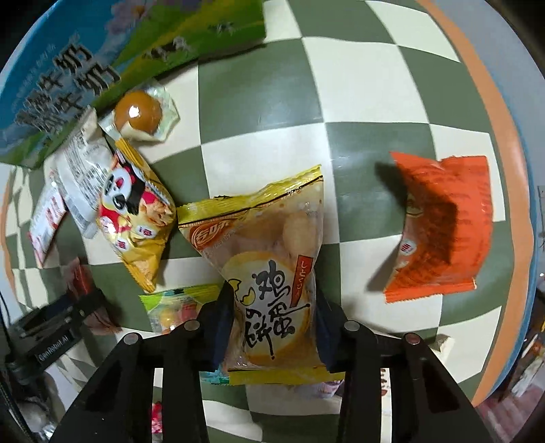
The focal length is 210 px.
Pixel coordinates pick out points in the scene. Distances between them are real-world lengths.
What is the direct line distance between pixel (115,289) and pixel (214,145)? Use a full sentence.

Measured point to point, pixel (115,289) and pixel (214,145) are 17.5 cm apart.

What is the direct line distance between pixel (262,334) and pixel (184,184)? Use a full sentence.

Measured point to point, pixel (262,334) and pixel (184,184) are 11.2 cm apart.

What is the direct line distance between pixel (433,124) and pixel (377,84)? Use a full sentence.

Measured point to point, pixel (433,124) and pixel (377,84) are 5.4 cm apart.

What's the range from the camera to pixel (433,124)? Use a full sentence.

Looking through the camera, pixel (433,124) is about 10.9 cm away.

